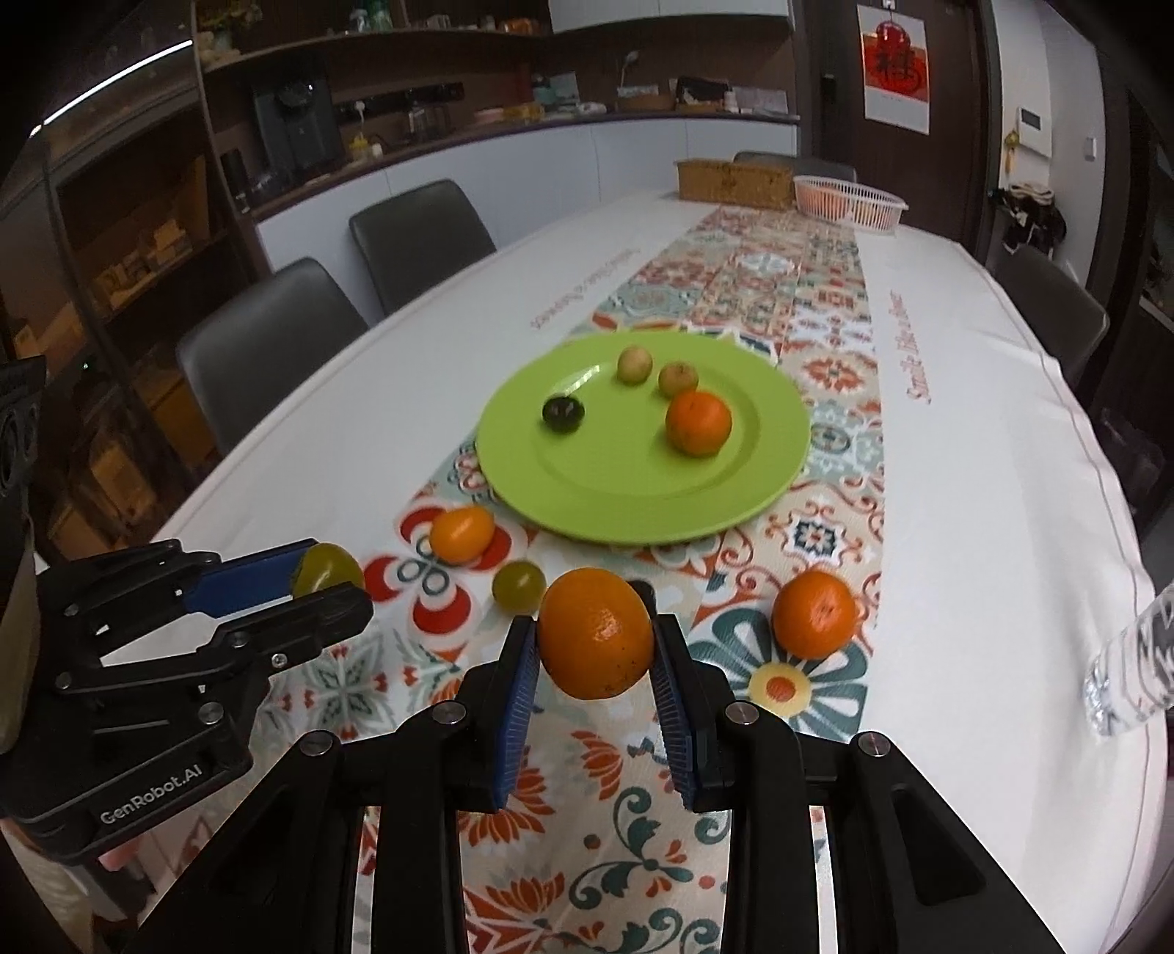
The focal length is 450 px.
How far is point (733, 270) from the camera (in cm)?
50.2
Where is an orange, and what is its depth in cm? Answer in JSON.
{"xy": [596, 633], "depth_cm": 10.5}
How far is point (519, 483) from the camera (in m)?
0.260
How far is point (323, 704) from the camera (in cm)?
19.5
